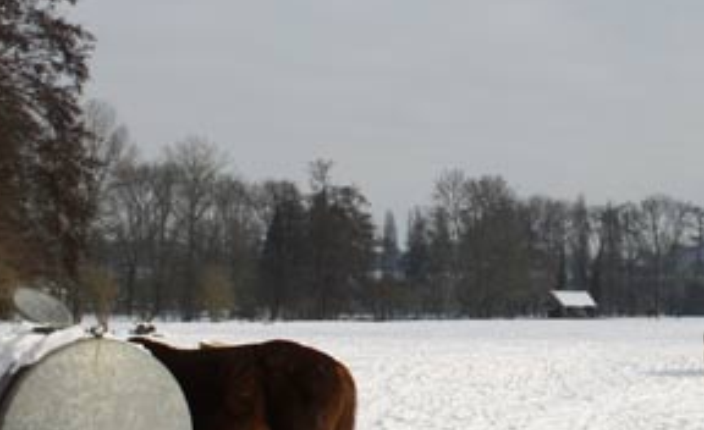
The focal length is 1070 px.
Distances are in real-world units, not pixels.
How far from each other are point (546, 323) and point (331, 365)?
5471 centimetres

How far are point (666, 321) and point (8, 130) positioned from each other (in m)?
49.1

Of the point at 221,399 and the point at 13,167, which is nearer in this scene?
the point at 221,399

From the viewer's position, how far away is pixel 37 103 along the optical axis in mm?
33337

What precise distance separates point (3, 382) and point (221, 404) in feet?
6.21

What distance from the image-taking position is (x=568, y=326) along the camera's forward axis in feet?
188

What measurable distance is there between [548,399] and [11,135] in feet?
61.7

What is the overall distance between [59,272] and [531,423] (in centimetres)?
2114

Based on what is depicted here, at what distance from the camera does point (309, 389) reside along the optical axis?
292 inches

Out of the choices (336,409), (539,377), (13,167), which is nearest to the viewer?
(336,409)

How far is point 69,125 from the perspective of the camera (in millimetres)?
33925

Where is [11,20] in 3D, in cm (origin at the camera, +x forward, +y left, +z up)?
(3312, 1005, 580)

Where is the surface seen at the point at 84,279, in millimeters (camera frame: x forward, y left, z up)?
(43617, 10395, -2532)

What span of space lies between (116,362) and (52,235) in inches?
1144

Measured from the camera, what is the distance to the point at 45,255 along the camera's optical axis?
1324 inches

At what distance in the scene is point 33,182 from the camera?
1303 inches

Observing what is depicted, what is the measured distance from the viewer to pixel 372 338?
41.1 m

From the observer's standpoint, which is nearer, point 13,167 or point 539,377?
point 539,377

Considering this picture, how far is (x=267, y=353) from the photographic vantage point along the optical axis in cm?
755

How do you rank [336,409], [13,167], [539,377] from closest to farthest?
[336,409]
[539,377]
[13,167]

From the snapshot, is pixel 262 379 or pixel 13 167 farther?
pixel 13 167

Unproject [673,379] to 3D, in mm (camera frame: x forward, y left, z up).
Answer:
(24556, -7532, -3868)

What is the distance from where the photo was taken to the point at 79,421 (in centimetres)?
575
